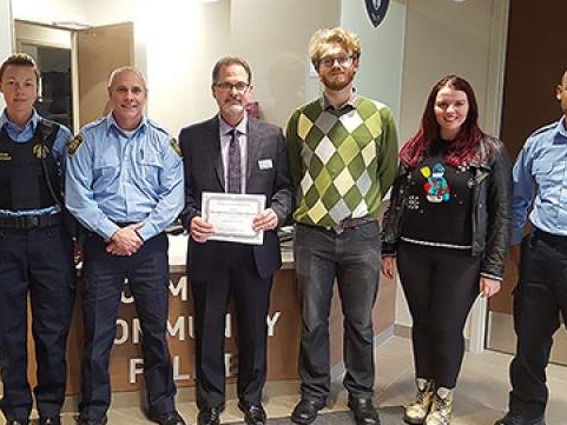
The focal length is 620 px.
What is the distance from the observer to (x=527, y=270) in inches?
103

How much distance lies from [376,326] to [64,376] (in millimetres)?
1919

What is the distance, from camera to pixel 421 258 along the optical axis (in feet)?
8.67

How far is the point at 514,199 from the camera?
270 centimetres

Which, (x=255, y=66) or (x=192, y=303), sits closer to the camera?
(x=192, y=303)

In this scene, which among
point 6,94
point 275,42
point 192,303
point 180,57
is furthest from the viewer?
point 180,57

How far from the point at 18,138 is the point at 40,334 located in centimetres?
80

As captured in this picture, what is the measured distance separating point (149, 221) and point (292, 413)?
1118 millimetres

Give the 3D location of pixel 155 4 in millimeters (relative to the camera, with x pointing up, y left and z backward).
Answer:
(1808, 1114, -5350)

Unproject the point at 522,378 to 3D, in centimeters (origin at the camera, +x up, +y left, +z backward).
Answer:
(-74, -106, -274)

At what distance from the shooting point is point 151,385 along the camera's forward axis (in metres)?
2.68

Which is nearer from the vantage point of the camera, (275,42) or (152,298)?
(152,298)

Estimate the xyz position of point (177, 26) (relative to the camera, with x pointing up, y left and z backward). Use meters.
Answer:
(1.64, 0.93, -5.44)

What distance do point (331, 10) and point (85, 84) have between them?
9.93ft

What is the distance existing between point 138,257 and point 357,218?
3.01 feet

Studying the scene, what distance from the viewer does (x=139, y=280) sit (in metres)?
2.52

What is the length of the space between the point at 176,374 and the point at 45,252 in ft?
2.99

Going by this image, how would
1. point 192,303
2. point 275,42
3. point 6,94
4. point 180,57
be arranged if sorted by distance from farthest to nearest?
point 180,57 > point 275,42 > point 192,303 > point 6,94

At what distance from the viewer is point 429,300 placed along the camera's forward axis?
105 inches

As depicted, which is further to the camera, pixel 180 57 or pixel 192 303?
pixel 180 57

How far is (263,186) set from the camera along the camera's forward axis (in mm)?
2574

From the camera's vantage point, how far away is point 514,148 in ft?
11.9

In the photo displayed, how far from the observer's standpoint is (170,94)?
18.1 feet
